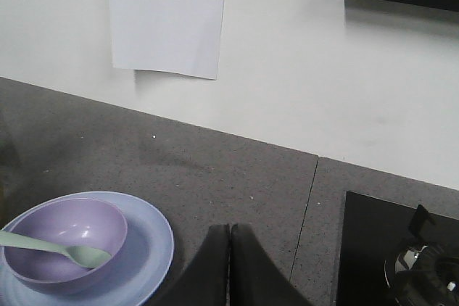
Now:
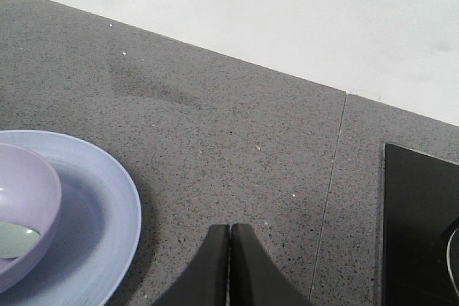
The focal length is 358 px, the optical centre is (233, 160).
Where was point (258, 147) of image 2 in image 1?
[252, 197]
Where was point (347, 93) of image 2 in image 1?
[319, 156]
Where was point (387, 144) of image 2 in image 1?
[348, 192]
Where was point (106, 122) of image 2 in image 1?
[144, 184]
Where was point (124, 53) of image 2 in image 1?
[154, 136]
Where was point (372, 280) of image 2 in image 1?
[331, 282]
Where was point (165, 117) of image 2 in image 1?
[185, 179]
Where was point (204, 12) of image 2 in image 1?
[211, 104]
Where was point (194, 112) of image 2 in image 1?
[205, 175]
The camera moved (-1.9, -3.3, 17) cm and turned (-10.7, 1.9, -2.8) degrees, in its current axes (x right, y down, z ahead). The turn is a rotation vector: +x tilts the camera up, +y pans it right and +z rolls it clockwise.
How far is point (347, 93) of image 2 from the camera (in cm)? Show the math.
In image 1: (319, 156)
Lens distortion: small
Without the rotation = (319, 156) rotated by (10.7, -1.9, 2.8) degrees = (310, 93)
Disparity in x = 310 - 347 = -37 px
Pixels from centre = 310 - 233 = 77 px
Depth = (focal length · move right - pixels from centre · move ahead) / disparity = (358 · (-1.9) - 77 · 17) / (-37) = (-680.2 - 1309) / (-37) = -1989.2 / (-37) = 53.8 cm
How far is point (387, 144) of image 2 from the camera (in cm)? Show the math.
In image 1: (348, 192)
Lens distortion: small
Without the rotation = (348, 192) rotated by (10.7, -1.9, 2.8) degrees = (335, 130)
Disparity in x = 335 - 387 = -52 px
Pixels from centre = 335 - 233 = 102 px
Depth = (focal length · move right - pixels from centre · move ahead) / disparity = (358 · (-1.9) - 102 · 17) / (-52) = (-680.2 - 1734) / (-52) = -2414.2 / (-52) = 46.4 cm
